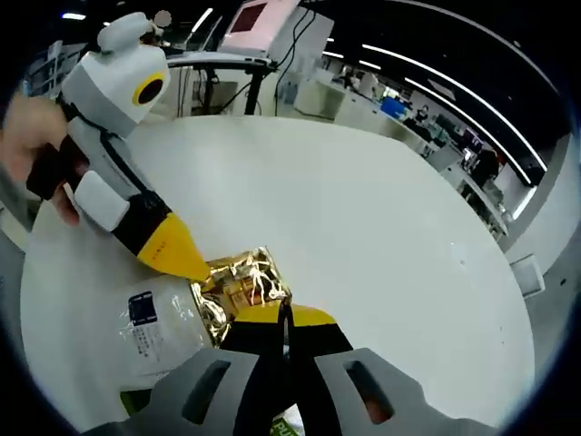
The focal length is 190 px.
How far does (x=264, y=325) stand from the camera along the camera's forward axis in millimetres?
79

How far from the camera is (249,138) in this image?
0.30 meters

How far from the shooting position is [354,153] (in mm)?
381

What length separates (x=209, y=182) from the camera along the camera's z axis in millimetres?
197

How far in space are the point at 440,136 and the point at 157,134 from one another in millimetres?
5885

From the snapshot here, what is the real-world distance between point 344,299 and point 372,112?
2.56 m

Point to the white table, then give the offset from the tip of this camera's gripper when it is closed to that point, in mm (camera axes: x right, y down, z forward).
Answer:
(381, 236), offset (102, -34, 84)

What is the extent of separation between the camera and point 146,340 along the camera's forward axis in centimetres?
8.0

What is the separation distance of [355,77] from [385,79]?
3.630 feet

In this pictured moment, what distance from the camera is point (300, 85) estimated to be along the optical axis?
290.1 centimetres

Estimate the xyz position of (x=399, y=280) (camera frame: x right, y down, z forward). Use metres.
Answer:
(0.119, 0.065, 0.171)

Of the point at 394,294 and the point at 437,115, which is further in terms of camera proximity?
the point at 437,115

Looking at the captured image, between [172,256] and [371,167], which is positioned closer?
[172,256]

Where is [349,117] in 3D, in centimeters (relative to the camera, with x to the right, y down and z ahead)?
(86.3, -142.0, 233.0)

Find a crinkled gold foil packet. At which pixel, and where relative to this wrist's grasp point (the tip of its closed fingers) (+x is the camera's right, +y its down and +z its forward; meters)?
[242,284], offset (-0.042, -0.010, -0.003)

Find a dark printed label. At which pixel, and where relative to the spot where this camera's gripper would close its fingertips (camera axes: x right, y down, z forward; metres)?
[142, 307], offset (-0.109, 0.005, -0.035)

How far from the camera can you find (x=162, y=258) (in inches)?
3.40

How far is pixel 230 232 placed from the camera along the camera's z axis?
0.524 ft

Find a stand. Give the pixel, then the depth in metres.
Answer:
(254, 89), 0.523 metres

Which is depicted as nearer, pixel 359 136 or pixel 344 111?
pixel 359 136

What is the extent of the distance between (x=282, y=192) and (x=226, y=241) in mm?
93
